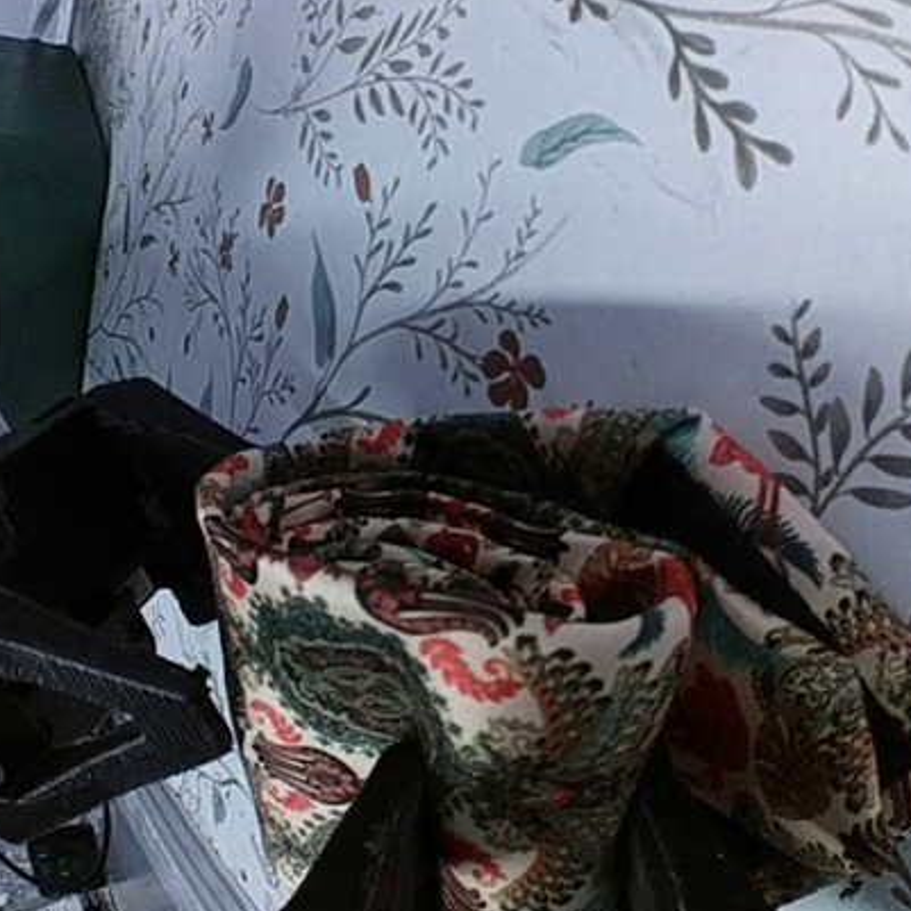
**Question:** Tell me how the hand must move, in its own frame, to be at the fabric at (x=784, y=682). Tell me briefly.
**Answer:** About 0.028 m right, 0.025 m up and 0.008 m back.

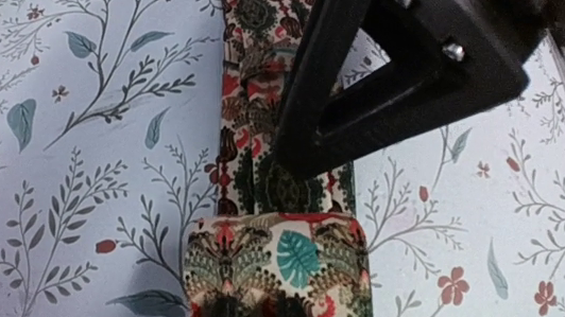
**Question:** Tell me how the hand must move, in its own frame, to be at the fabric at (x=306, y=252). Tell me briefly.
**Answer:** About 0.013 m right, 0.015 m up and 0.009 m forward.

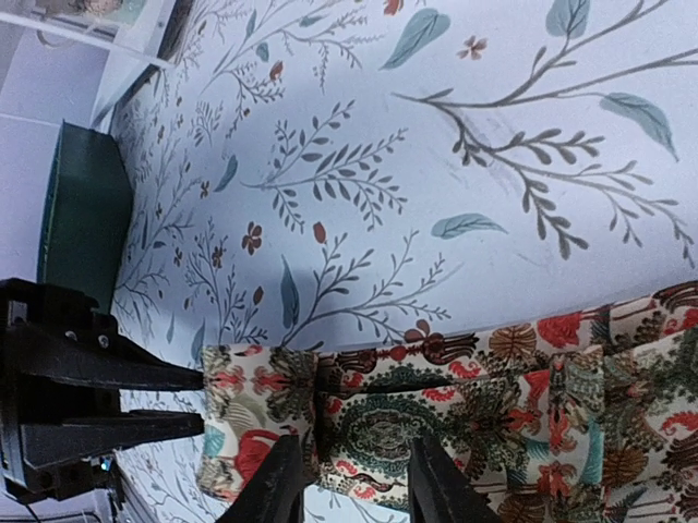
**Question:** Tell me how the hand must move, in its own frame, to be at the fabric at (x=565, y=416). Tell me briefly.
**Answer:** About 0.046 m right, 0.027 m up and 0.016 m back.

